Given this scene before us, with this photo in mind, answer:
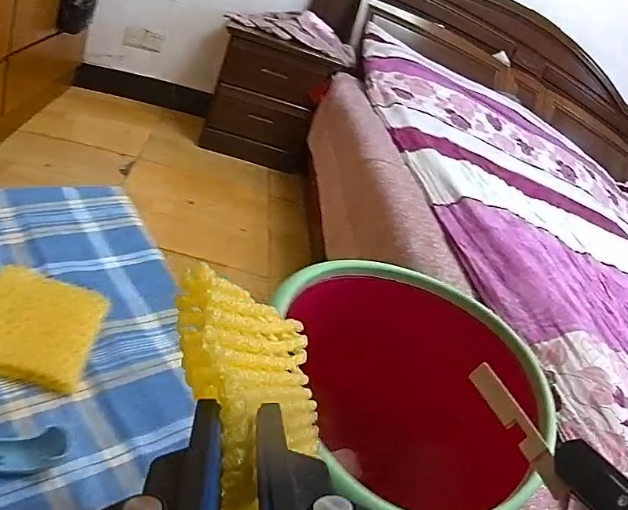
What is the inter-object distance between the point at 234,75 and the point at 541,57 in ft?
4.88

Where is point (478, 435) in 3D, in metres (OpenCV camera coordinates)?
(0.156, 0.161, 0.405)

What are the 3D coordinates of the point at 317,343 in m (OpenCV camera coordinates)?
(0.004, 0.080, 0.436)

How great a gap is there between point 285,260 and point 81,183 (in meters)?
0.69

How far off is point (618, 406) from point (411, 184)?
677 mm

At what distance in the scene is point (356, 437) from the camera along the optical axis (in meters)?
0.51

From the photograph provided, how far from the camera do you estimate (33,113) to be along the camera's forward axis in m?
1.58

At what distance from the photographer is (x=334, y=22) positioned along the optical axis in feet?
6.36

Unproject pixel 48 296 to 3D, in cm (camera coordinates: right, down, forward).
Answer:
(-16.5, 2.4, 26.9)

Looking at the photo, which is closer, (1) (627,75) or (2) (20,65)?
(2) (20,65)

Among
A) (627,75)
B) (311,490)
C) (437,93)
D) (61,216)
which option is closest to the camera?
(311,490)

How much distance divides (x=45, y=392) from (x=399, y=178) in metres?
0.95

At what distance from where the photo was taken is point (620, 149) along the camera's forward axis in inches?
91.26

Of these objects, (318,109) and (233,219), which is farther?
(318,109)

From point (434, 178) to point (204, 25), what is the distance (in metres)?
1.39

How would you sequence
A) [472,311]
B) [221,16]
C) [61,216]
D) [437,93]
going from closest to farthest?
1. [61,216]
2. [472,311]
3. [437,93]
4. [221,16]

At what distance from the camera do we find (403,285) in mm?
433

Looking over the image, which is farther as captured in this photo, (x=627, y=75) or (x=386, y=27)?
(x=627, y=75)

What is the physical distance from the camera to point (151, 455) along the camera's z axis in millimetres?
232

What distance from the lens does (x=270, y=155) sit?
6.333 ft

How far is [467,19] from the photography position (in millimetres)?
1941

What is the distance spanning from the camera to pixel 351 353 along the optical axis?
1.515ft

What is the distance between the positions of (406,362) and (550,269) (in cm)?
45.6
